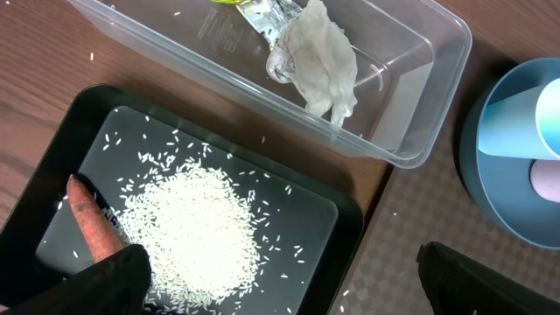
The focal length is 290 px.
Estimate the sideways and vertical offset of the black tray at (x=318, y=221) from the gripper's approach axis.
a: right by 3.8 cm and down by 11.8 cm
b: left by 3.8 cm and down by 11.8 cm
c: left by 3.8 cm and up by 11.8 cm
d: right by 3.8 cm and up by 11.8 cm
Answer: a
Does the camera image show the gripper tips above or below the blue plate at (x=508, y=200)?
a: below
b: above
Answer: a
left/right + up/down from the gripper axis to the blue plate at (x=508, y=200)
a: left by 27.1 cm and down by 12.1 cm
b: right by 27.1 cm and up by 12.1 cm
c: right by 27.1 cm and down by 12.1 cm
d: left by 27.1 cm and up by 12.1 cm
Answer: c
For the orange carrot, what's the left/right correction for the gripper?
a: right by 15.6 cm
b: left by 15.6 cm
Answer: b
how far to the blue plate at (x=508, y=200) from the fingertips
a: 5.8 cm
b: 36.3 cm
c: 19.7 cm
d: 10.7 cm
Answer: b
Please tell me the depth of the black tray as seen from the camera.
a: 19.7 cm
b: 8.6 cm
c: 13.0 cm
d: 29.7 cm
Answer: d
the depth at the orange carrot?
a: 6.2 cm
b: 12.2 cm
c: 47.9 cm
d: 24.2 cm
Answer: d
